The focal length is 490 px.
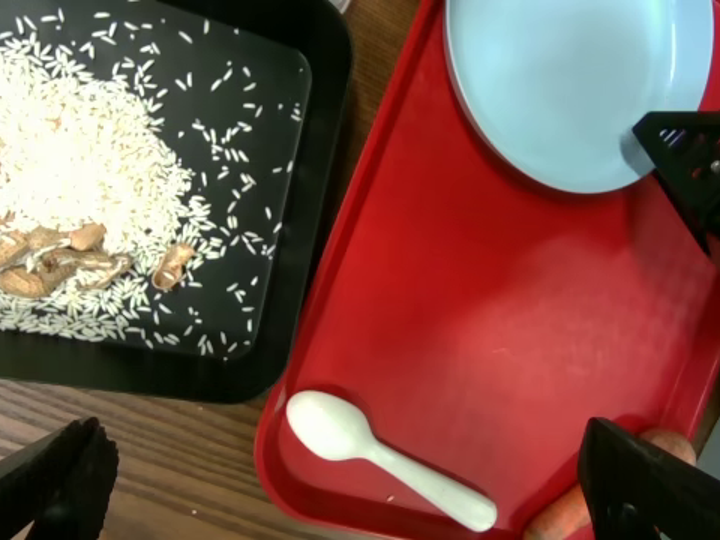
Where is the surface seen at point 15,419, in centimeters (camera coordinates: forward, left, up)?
(22.8, 16.6, -7.2)

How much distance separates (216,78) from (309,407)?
0.176 meters

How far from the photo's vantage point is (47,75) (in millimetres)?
213

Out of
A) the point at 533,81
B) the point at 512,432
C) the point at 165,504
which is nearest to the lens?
the point at 165,504

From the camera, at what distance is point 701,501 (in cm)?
6.4

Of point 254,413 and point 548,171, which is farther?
point 548,171

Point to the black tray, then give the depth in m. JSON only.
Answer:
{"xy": [303, 225], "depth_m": 0.233}

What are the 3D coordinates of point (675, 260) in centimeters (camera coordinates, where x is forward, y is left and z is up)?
(34.2, -22.0, 0.7)

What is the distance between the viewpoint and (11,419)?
0.746 ft

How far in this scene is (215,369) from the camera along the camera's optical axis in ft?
0.797

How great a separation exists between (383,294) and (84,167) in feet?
0.536

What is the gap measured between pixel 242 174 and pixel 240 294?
2.42 inches

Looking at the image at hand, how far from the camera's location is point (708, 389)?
34.6 cm

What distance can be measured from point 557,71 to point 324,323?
0.204 meters

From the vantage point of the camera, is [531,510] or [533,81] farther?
[531,510]

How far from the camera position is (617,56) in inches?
12.00

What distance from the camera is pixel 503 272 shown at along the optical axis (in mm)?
300

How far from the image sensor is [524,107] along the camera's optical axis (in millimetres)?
287
